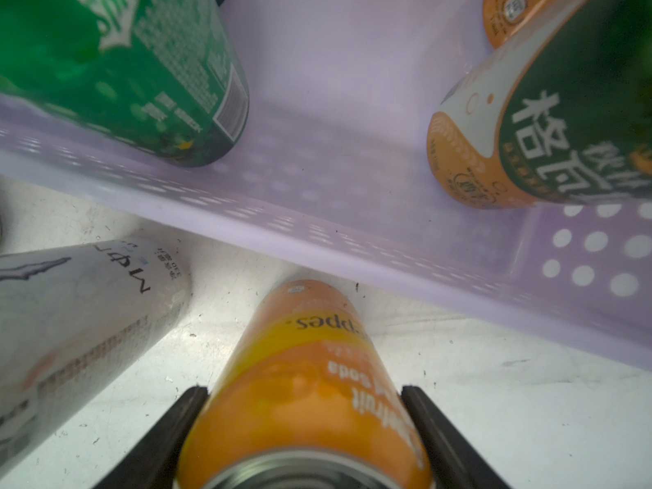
how much to move the arm left or right and up or down so it lines up with the orange can @ [304, 381]
0.1 centimetres to the left and 3.1 centimetres up.
Find the depth of the orange can @ [304, 381].
6.6 centimetres.
